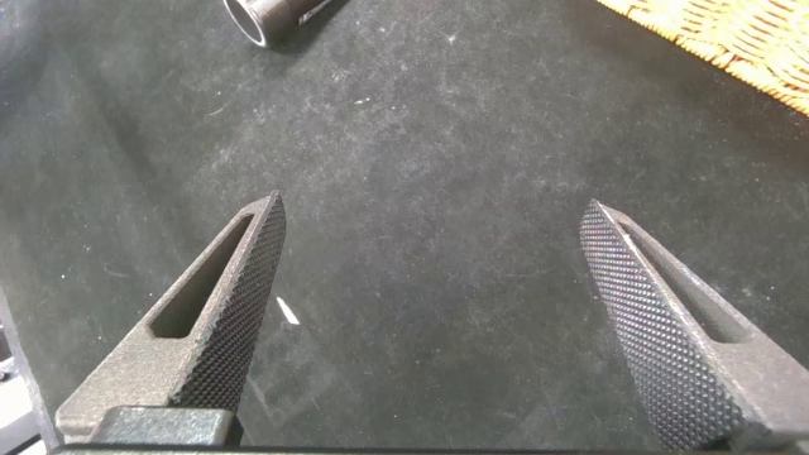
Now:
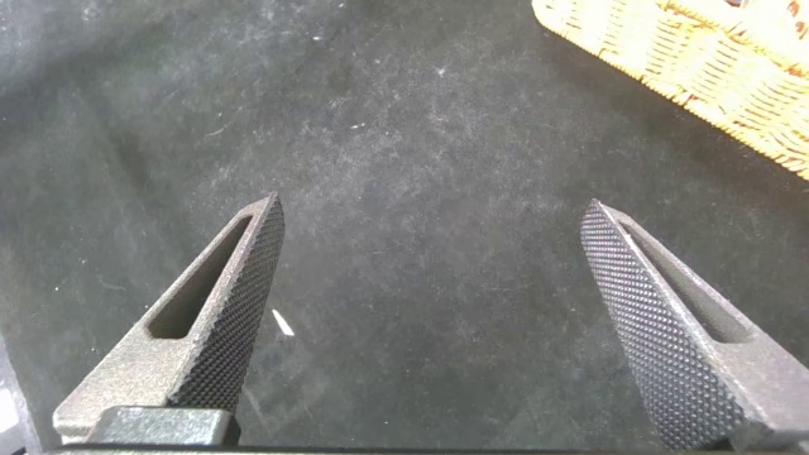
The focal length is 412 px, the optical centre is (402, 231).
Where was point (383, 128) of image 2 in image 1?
[389, 102]
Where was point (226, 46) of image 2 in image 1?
[225, 19]
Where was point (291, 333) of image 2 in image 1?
[296, 321]
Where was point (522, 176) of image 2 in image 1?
[540, 152]
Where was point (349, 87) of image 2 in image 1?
[353, 59]
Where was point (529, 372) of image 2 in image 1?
[547, 364]
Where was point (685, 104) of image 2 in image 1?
[727, 66]
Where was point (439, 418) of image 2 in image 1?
[450, 412]
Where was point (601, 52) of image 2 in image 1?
[629, 10]
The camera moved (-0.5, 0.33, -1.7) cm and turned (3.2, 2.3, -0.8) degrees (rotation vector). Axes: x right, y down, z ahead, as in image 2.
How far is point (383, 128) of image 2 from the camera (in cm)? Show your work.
Same point in image 1: (389, 102)
Lens distortion: small
With the camera's turn undone = (389, 102) rotated by (-3.2, -2.3, 0.8) degrees = (374, 126)
Shift in x = 374 - 383 = -9 px, too small to triangulate
Depth by eye ≈ 30.2 cm
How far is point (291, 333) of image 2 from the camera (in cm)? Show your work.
Same point in image 1: (296, 321)
Lens distortion: small
With the camera's turn undone = (296, 321) rotated by (-3.2, -2.3, 0.8) degrees = (275, 345)
Shift in x = 275 - 291 = -16 px
Pixels from centre = 275 - 402 = -127 px
Depth = (focal length × move right - pixels from centre × move ahead) / shift = (412 × (-0.5) - (-127) × (-1.7)) / (-16) = (-206 - 215.9) / (-16) = -421.9 / (-16) = 26.4 cm
